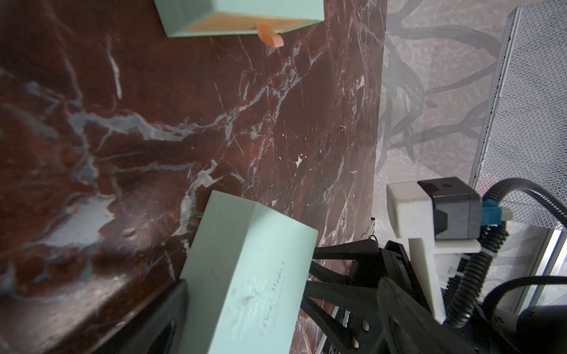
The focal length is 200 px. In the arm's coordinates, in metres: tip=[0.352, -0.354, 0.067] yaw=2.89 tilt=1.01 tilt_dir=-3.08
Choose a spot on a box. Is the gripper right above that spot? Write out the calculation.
Box: at (245, 275)
Where the gripper would land: (258, 276)
Offset right in the image ~ -0.008 m
Offset up in the image ~ 0.005 m
Image right, in the arm's axes = (cos(yaw), sin(yaw)) = (cos(2.89), sin(2.89)) = (-0.969, 0.249)
Image up, in the arm's axes = (-sin(yaw), cos(yaw)) = (-0.249, -0.969)
Move = offset right * image right + offset up * image up = -0.008 * (-0.969, 0.249) + 0.005 * (-0.249, -0.969) = (0.007, -0.007) m
New position = tip + move = (0.352, -0.354) + (0.007, -0.007) = (0.359, -0.361) m
Length of the move = sqrt(0.007**2 + (-0.007)**2) = 0.010 m
Lined up (within 0.02 m)? 0.010 < 0.02, so yes
